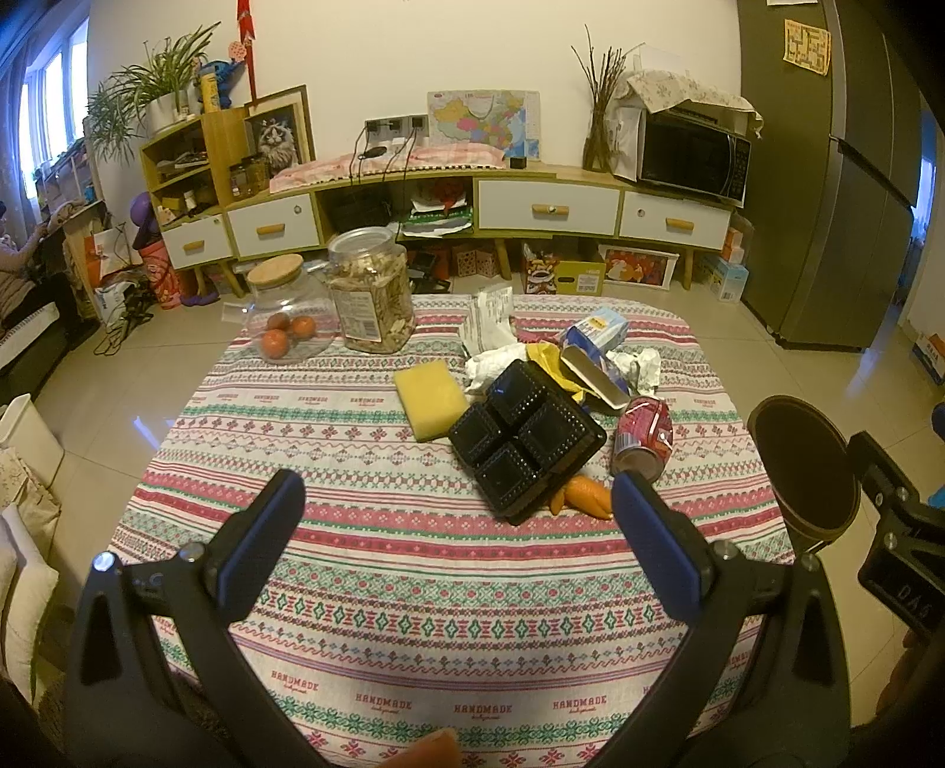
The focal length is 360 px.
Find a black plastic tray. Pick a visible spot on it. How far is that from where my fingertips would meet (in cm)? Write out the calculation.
Where the fingertips would meet: pixel (455, 466), depth ≈ 13.1 cm
Black plastic tray: pixel (526, 435), depth ≈ 28.6 cm
Forward = object depth - fingertip depth = 28.6 - 13.1 = 15.5 cm
Right of the fingertips ≈ 5.7 cm
Down from the fingertips ≈ 1.6 cm
Distance = √(forward² + right² + down²) = √(15.5² + 5.7² + 1.6²) = 16.6 cm
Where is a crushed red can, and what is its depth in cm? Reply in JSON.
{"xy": [644, 429], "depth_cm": 32.4}
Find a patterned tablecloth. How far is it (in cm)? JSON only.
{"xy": [367, 568], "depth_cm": 25.9}
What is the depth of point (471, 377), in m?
0.384
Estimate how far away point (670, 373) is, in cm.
41.8
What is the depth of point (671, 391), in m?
0.392
